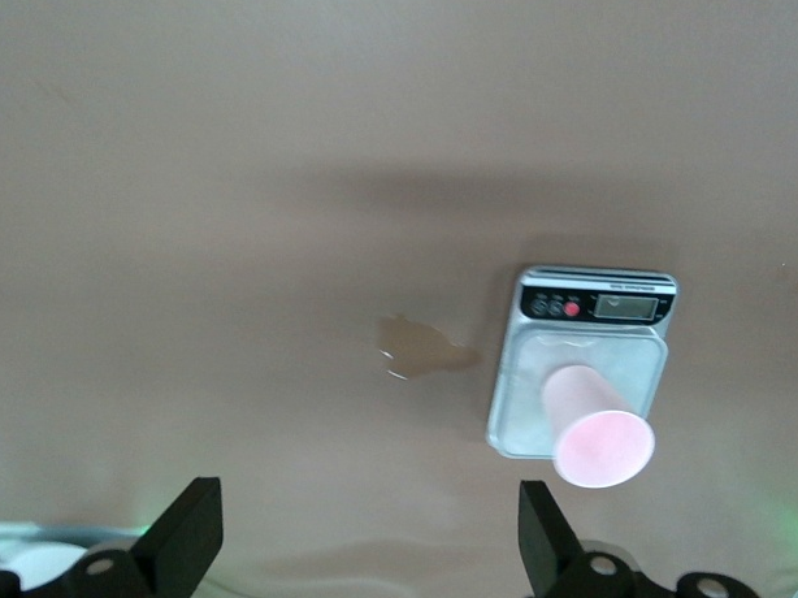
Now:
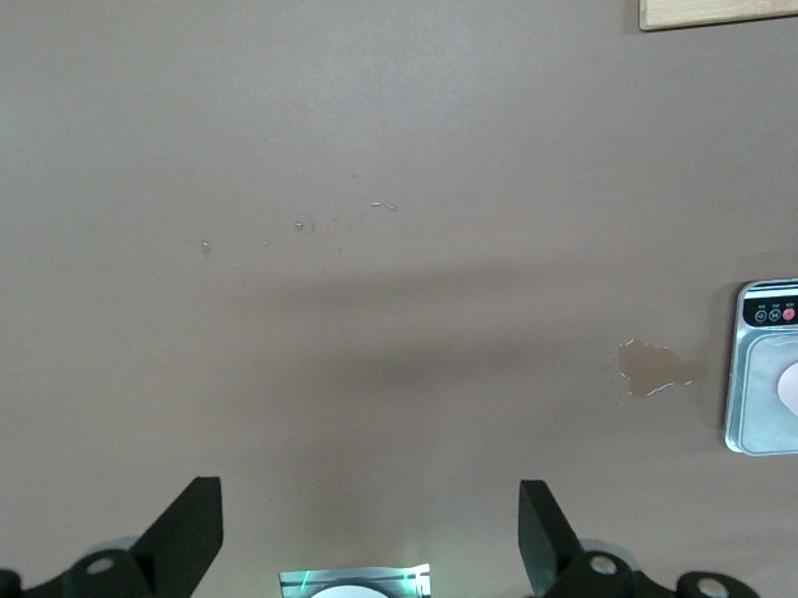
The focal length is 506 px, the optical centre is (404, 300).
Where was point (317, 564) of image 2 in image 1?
[21, 517]
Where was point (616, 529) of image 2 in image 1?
[369, 510]
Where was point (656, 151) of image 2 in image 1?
[437, 79]
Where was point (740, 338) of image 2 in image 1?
[513, 329]
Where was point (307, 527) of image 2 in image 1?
[6, 475]
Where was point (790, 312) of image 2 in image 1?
[574, 307]
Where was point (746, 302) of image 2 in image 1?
[525, 288]
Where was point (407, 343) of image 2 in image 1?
[112, 280]
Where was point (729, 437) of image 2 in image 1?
[491, 435]
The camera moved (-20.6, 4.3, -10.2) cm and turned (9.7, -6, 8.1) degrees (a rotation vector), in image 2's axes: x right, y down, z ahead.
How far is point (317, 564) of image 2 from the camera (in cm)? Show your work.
Same point in image 1: (21, 517)
Lens distortion: small
With the camera's turn undone = (21, 517) rotated by (-9.7, 6, -8.1) degrees = (106, 659)
Shift in x = 106 − 317 = -211 px
Pixels from centre = 106 − 404 = -298 px
Depth = (focal length × move right − pixels from centre × move ahead) ÷ shift = (506 × (-20.6) − (-298) × (-10.2)) ÷ (-211) = (-10423.6 − 3039.6) ÷ (-211) = -13463.2 ÷ (-211) = 63.8 cm
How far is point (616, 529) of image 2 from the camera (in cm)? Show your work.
Same point in image 1: (369, 510)
Lens distortion: small
With the camera's turn undone = (369, 510) rotated by (-9.7, 6, -8.1) degrees = (460, 619)
Shift in x = 460 − 616 = -156 px
Pixels from centre = 460 − 404 = 56 px
Depth = (focal length × move right − pixels from centre × move ahead) ÷ shift = (506 × (-20.6) − 56 × (-10.2)) ÷ (-156) = (-10423.6 − (-571.2)) ÷ (-156) = -9852.4 ÷ (-156) = 63.2 cm
